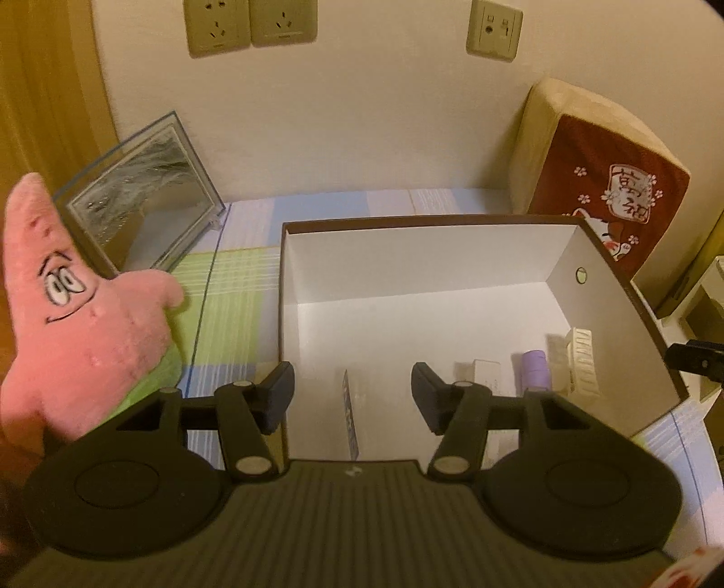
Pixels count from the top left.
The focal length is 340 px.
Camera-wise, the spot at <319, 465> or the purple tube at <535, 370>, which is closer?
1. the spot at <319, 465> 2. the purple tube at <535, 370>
1. the spot at <319, 465>
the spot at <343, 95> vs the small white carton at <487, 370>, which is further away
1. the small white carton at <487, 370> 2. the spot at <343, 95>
2. the spot at <343, 95>
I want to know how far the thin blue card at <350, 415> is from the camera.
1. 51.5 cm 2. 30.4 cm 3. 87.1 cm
2. 30.4 cm
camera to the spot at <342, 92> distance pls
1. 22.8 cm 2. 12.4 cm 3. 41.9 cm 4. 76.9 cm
3. 41.9 cm
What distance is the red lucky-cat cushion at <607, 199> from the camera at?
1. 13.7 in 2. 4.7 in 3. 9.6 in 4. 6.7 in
1. 13.7 in
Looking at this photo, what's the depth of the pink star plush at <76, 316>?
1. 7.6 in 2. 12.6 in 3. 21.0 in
1. 7.6 in
